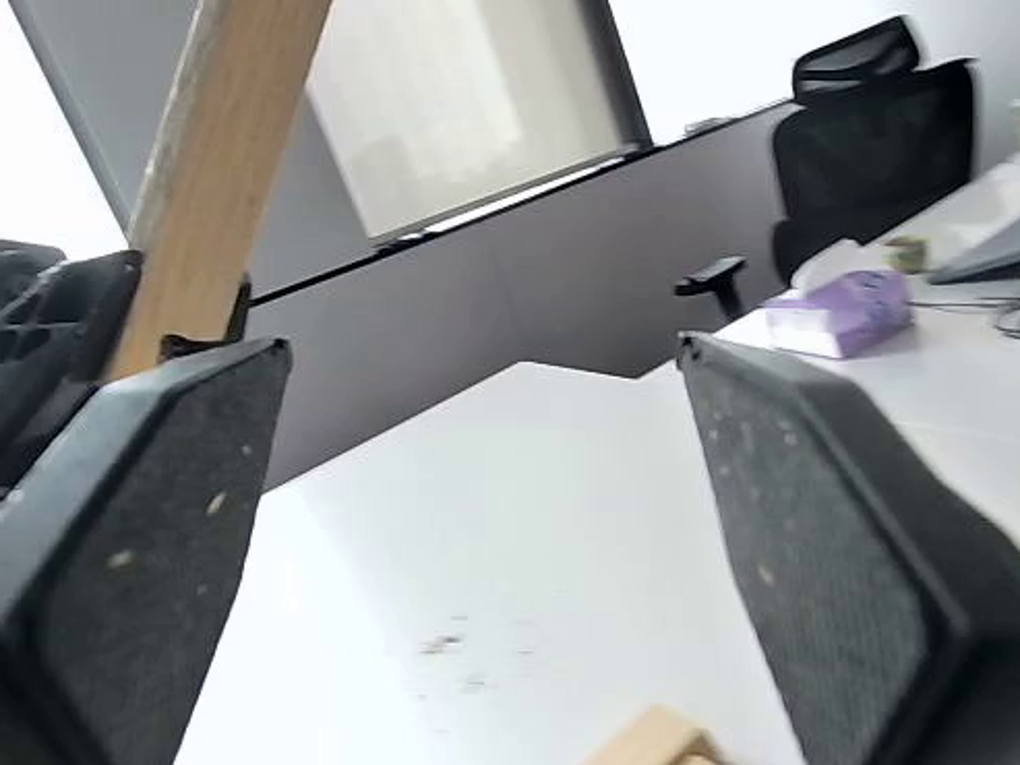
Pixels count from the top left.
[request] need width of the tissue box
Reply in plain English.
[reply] Side to side, the width of the tissue box is about 8.3 centimeters.
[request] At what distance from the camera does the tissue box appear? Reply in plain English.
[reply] Relative to the camera, the tissue box sits at a depth of 67.1 centimeters.
